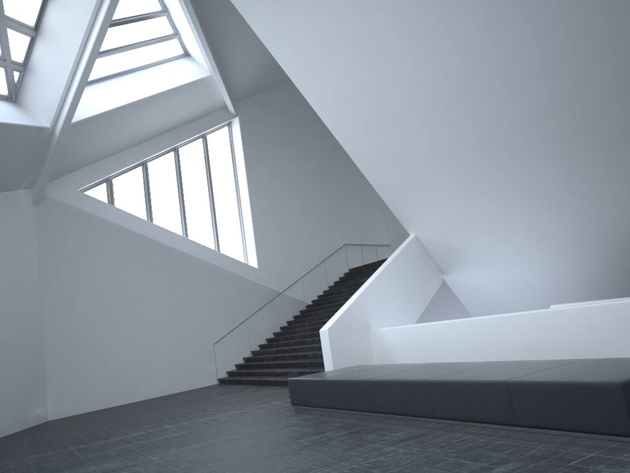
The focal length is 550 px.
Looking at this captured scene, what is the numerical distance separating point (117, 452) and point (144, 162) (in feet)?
38.6

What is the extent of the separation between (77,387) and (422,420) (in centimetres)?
1103

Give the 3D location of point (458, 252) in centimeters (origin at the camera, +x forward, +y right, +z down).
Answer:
(1637, 431, 47)

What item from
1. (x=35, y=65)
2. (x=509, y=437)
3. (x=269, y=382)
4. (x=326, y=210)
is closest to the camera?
(x=509, y=437)

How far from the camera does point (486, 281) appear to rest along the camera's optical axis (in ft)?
55.9

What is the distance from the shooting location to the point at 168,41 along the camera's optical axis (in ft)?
54.3

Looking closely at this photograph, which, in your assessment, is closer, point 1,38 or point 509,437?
point 509,437

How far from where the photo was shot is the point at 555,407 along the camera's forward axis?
4.94 m

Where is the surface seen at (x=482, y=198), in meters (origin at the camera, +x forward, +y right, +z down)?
(13.14, 4.02, -0.91)

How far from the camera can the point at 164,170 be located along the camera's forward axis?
1852cm

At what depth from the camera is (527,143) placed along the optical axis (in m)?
10.6

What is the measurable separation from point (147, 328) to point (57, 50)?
7987mm

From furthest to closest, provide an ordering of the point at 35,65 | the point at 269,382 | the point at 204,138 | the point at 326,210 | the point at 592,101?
the point at 326,210
the point at 204,138
the point at 269,382
the point at 35,65
the point at 592,101

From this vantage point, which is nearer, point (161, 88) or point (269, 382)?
point (269, 382)

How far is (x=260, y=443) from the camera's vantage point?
6978mm

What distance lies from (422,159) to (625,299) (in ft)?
19.6

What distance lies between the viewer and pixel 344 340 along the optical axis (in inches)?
492

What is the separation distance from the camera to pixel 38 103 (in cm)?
1297

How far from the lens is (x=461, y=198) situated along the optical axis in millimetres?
13650

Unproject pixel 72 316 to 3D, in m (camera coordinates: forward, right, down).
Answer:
(14.65, -6.50, 2.14)

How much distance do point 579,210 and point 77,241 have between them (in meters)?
12.7

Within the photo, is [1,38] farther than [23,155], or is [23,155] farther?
[23,155]

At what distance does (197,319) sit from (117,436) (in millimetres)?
8130
